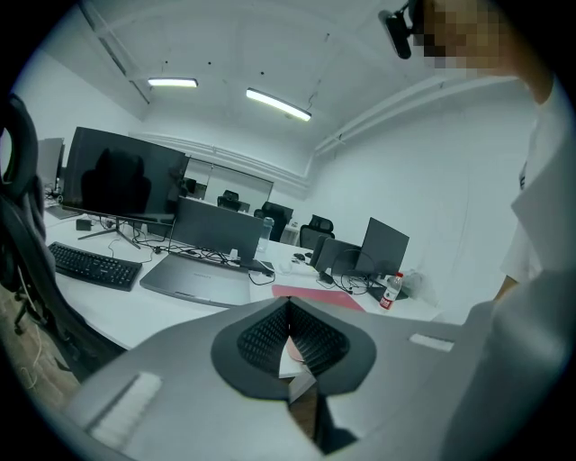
need distance the mat seen at (318,296) to the spot at pixel (162,235)
87 cm.

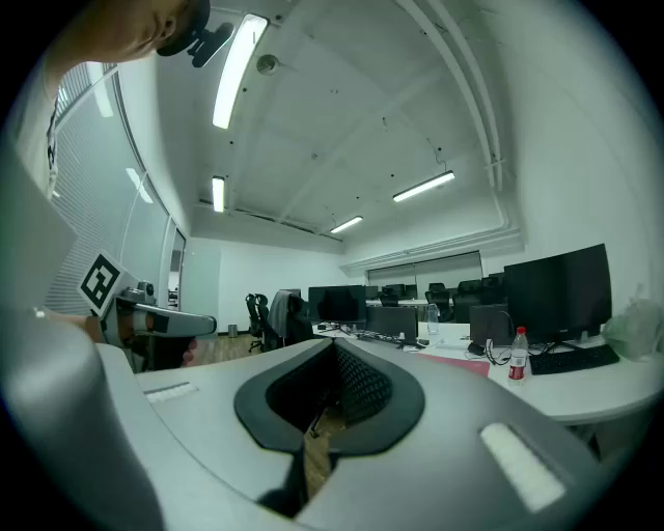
need distance the spot at pixel (405,197) to the spot at pixel (275,208)
355 cm.

